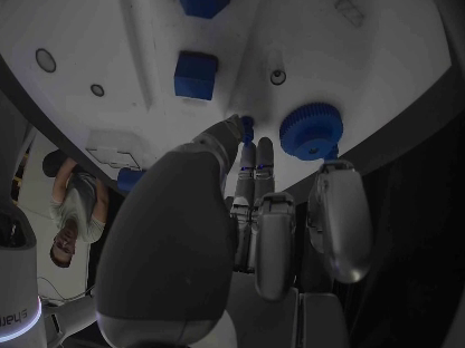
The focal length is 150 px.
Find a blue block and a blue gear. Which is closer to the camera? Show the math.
Blue block: pixel (193, 73), depth ≈ 7.1 cm
Blue gear: pixel (311, 132), depth ≈ 11.0 cm
Comparison: 7.1 < 11.0
Closer: blue block
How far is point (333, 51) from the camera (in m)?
0.064
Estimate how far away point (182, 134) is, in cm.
15.4
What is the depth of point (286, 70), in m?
0.085
